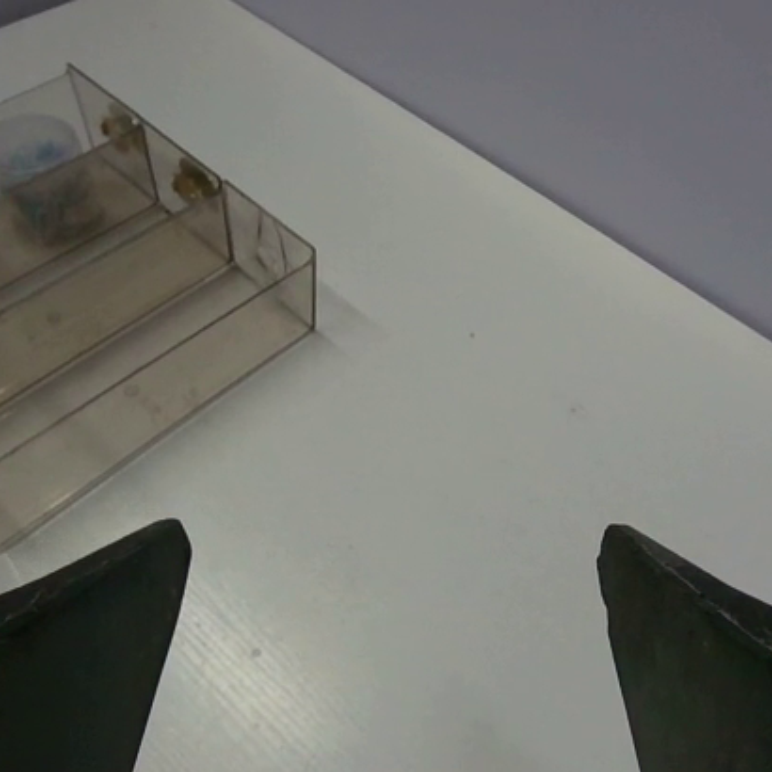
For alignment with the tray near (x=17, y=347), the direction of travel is left.
